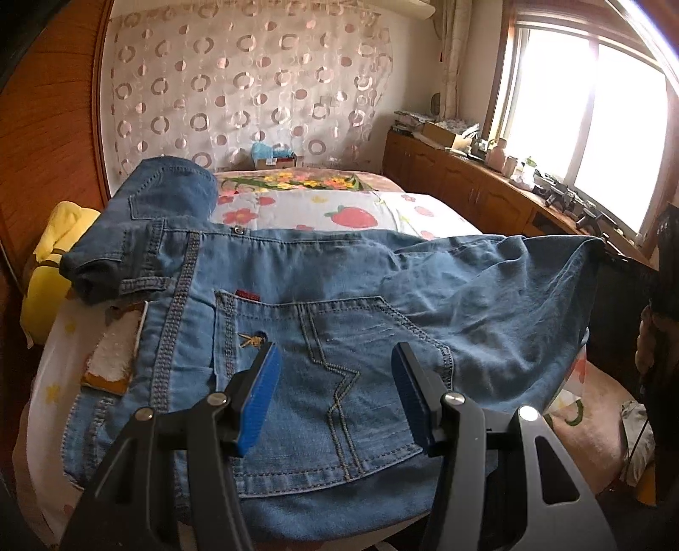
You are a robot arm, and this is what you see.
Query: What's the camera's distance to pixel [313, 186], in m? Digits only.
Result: 1.255
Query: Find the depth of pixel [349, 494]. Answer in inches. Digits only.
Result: 4.2
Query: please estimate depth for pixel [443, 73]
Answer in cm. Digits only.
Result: 154.8
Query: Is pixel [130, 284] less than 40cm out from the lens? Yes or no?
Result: Yes.
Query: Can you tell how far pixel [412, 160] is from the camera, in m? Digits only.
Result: 1.864
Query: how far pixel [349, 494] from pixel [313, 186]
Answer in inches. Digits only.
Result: 51.2
